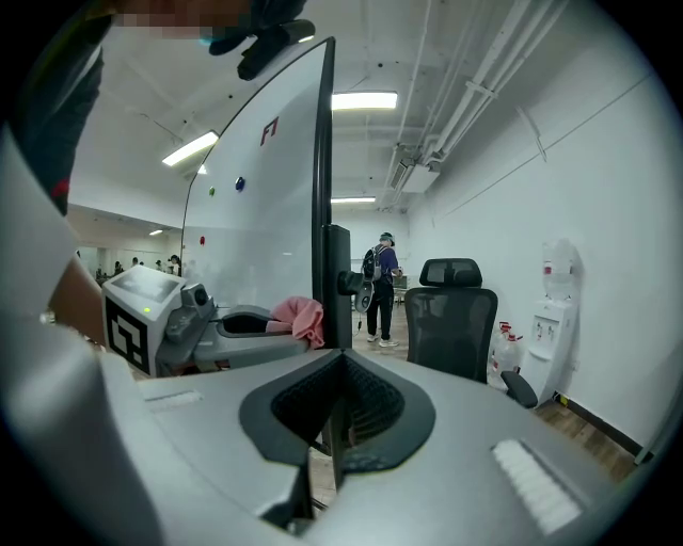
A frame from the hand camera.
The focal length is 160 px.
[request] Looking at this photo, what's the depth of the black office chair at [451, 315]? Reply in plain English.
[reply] Depth: 81.4 cm.
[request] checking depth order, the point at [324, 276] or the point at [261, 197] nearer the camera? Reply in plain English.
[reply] Looks like the point at [324, 276].
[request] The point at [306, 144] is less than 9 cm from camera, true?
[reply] No
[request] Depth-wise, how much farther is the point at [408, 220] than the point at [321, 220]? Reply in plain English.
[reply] Just about 539.4 cm.
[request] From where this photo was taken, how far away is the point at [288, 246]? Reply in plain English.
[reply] The depth is 20.5 cm.
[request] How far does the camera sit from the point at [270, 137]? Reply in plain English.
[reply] The point at [270, 137] sits about 23.5 cm away.
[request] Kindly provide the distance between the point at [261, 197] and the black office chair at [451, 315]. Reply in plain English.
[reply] My estimate is 104.0 cm.
